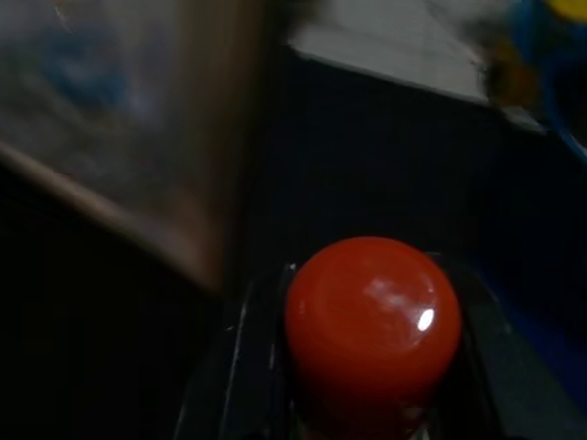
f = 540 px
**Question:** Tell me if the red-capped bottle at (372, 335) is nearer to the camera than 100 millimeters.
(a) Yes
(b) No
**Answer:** a

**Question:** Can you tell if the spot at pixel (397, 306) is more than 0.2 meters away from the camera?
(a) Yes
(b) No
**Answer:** b

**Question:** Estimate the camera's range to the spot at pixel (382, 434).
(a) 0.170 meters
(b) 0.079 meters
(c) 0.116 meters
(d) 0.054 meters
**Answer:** b

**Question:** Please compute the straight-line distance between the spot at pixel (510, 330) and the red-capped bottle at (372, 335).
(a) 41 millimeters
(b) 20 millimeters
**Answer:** b

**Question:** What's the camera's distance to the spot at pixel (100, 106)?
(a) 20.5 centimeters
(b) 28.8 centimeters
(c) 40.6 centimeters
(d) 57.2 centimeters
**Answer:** c

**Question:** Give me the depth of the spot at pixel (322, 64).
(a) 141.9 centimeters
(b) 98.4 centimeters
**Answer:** b

